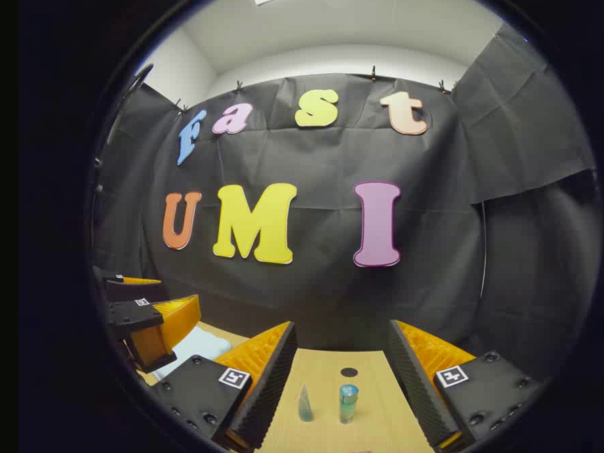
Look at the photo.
Tell me how far into the scene the blue cap @ <348, 397> sits, measured from the camera.
12.7 in
Let me know the depth of the surface at <377, 116>.
30.2 in
Could you estimate how far the surface at <475, 326> is from the camera?
23.9 in
Checking: how far is the surface at <472, 238> from the blue cap @ <348, 397>?
29.2 in
What's the depth of the surface at <426, 185> in this frame?
27.6 in
what is distance of the surface at <393, 237> to the camera
27.7 in
Distance of the surface at <472, 238> from the lens?
25.7 in
What distance separates the surface at <285, 210> from the camera?
31.3 in
